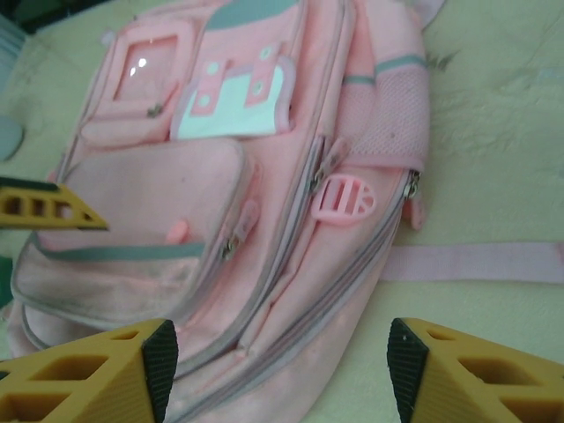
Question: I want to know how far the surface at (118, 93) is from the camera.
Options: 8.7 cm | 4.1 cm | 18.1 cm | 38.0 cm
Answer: 38.0 cm

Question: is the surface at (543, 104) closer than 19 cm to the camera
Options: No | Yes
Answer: No

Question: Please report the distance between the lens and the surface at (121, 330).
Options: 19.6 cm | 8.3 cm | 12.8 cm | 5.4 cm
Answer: 8.3 cm

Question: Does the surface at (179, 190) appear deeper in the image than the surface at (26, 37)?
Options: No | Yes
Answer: No

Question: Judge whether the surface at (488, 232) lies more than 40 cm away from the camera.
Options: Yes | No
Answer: No

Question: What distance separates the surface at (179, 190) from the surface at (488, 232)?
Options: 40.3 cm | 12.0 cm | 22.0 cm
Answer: 22.0 cm

